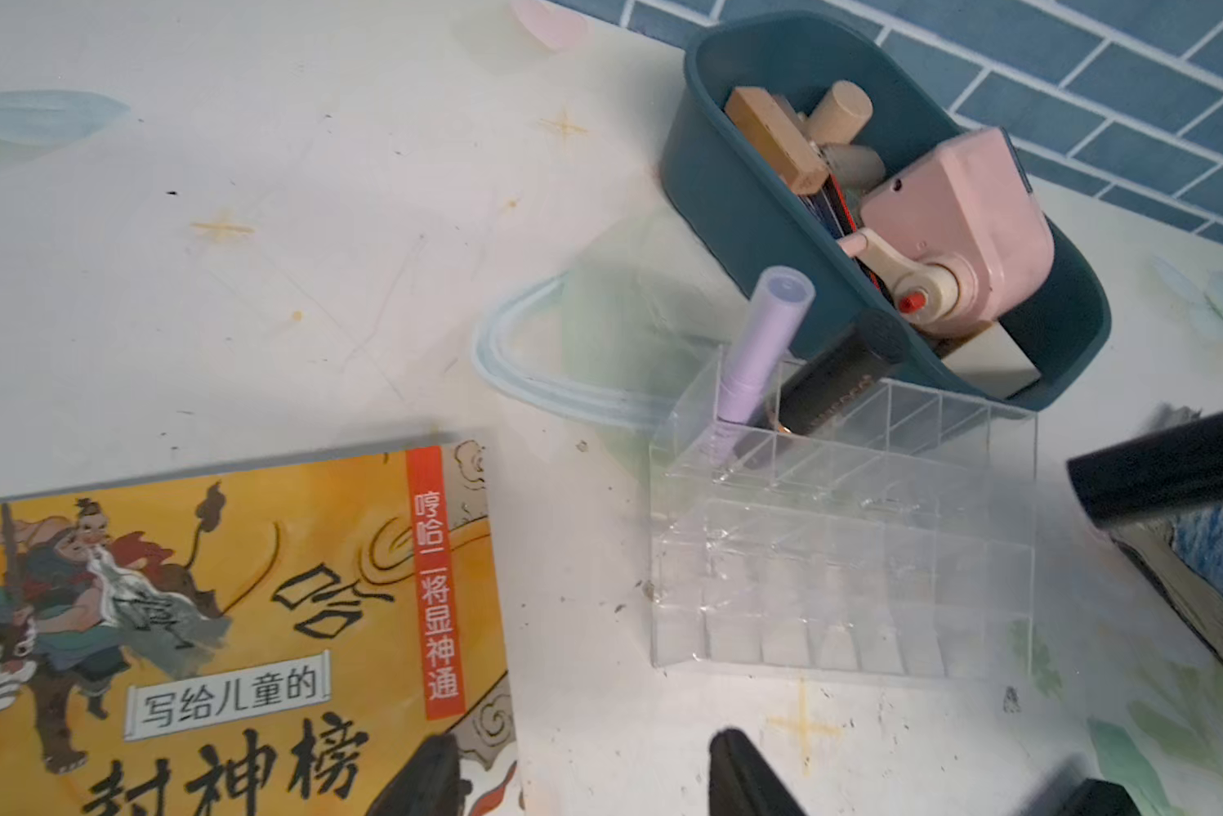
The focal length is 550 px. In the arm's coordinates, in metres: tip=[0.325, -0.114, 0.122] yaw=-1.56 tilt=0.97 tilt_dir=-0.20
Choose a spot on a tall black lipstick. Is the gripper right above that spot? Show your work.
Tall black lipstick: pixel (834, 388)
Where the gripper would land: (497, 736)
Offset right in the image: about 0.108 m
Offset up in the image: about 0.106 m
Image right, in the arm's axes = (cos(yaw), sin(yaw)) = (cos(-1.56), sin(-1.56)) = (0.011, -1.000)
Image up, in the arm's axes = (-sin(yaw), cos(yaw)) = (1.000, 0.011)
Move = offset right * image right + offset up * image up = 0.108 * (0.011, -1.000) + 0.106 * (1.000, 0.011) = (0.107, -0.107) m
Goal = tip + move = (0.325, -0.114) + (0.107, -0.107) = (0.432, -0.221) m
Distance to move = sqrt(0.107^2 + (-0.107)^2) = 0.151 m
Lined up (within 0.02 m)? 0.151 >= 0.02, so no
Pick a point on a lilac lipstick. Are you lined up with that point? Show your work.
Lilac lipstick: pixel (757, 354)
Where the gripper would land: (497, 736)
Offset right in the image: about 0.071 m
Offset up in the image: about 0.108 m
Image right, in the arm's axes = (cos(yaw), sin(yaw)) = (cos(-1.56), sin(-1.56)) = (0.011, -1.000)
Image up, in the arm's axes = (-sin(yaw), cos(yaw)) = (1.000, 0.011)
Move = offset right * image right + offset up * image up = 0.071 * (0.011, -1.000) + 0.108 * (1.000, 0.011) = (0.109, -0.070) m
Goal = tip + move = (0.325, -0.114) + (0.109, -0.070) = (0.434, -0.184) m
Distance to move = sqrt(0.109^2 + (-0.070)^2) = 0.130 m
Lined up (within 0.02 m)? 0.130 >= 0.02, so no
